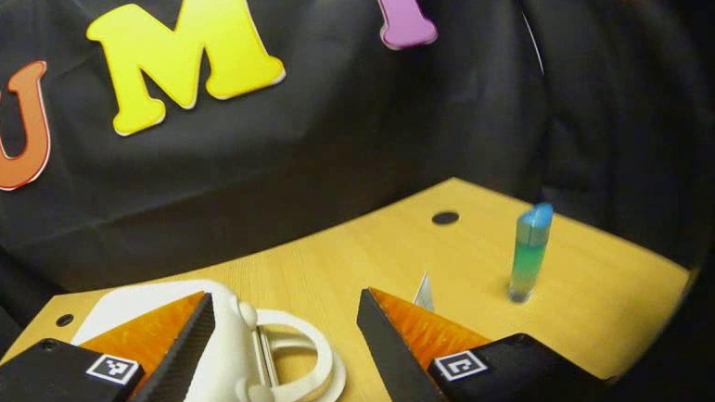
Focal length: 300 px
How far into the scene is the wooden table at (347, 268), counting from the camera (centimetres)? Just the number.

46.2

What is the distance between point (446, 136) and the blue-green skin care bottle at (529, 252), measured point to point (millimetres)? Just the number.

442

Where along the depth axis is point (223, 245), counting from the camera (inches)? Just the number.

20.4

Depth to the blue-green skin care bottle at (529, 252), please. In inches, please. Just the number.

9.7

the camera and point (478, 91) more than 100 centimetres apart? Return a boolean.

false

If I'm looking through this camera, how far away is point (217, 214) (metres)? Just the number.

0.492

